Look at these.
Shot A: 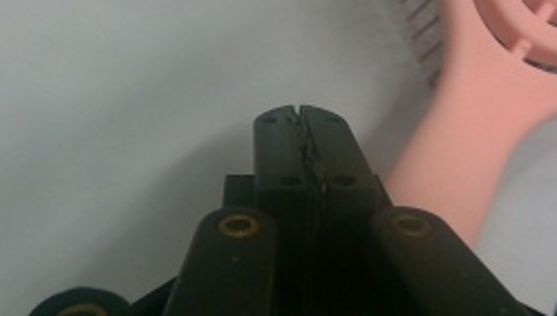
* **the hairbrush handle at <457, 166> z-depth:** 4 in
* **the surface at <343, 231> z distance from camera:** 3 in
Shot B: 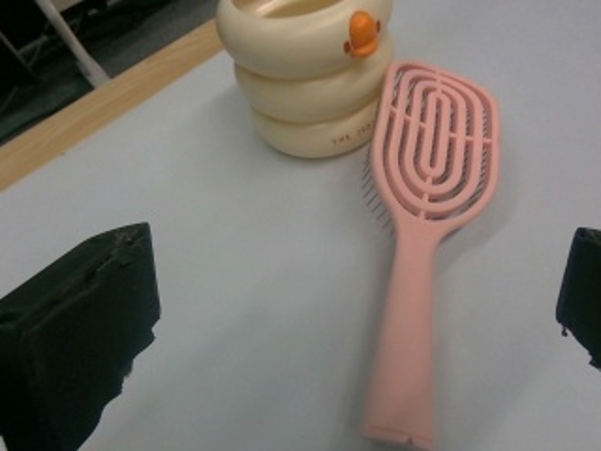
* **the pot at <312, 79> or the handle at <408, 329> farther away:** the pot
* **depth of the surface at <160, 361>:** 9 in
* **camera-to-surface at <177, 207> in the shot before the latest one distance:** 5 in
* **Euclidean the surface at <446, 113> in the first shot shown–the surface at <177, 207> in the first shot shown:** 3 in
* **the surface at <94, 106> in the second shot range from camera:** 16 in
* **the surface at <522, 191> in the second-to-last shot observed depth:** 5 in
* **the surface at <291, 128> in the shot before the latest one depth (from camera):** 4 in
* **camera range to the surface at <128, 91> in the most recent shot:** 16 in
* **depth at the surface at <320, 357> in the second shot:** 8 in
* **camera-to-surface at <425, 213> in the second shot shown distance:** 8 in
